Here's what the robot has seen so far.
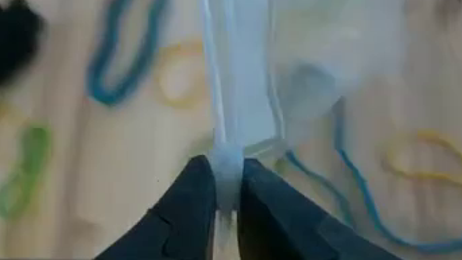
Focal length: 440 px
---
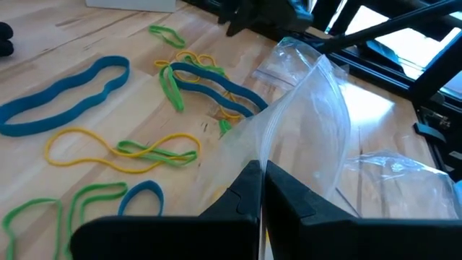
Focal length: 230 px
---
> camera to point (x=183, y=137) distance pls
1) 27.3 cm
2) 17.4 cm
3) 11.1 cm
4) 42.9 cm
1
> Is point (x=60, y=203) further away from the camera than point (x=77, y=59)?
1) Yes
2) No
2
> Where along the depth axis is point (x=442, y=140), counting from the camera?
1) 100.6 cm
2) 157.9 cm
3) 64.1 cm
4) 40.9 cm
4
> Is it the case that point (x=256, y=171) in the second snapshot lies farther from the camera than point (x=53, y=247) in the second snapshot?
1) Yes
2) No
2
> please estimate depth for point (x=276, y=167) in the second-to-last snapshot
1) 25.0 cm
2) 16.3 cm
1
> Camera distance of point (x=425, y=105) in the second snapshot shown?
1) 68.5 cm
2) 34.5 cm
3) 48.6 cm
3
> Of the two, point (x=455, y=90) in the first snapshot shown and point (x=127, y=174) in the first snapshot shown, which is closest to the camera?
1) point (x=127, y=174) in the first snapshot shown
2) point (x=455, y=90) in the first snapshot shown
2
